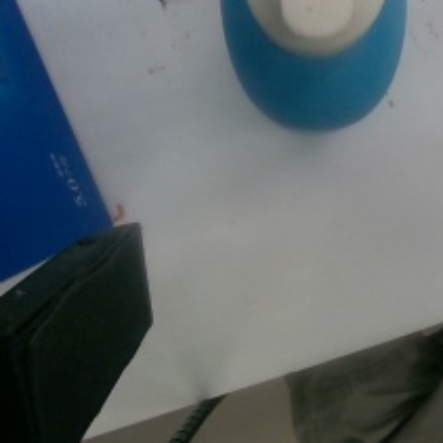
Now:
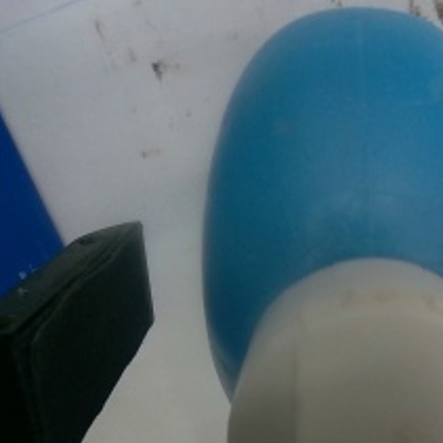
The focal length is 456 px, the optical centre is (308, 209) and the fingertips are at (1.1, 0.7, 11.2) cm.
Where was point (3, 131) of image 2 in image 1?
[35, 51]
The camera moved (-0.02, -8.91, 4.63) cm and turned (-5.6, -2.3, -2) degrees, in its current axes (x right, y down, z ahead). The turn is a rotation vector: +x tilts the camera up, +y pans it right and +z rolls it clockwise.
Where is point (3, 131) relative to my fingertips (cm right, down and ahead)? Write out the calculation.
Match in image 1: (35, 51)
Lens distortion: small
With the camera's turn undone = (35, 51) rotated by (5.6, 2.3, 2) degrees = (55, -6)
Disparity in y = -6 − 131 = -137 px
Pixels from centre = -6 − 209 = -215 px
Depth = (focal length × move down − pixels from centre × move ahead) ÷ disparity = (456 × (-8.91) − (-215) × 4.63) ÷ (-137) = (-4062.96 − (-995.45)) ÷ (-137) = -3067.51 ÷ (-137) = 22.4 cm
Right of the camera ≈ -15.2 cm
Down from the camera ≈ -3.9 cm
From the fingertips = (right, down, depth) − fingertips = (-15.2, -3.9, 22.4) − (1.1, 0.7, 11.2) = (-16.3, -4.6, 11.2) cm
Between the fingers? no
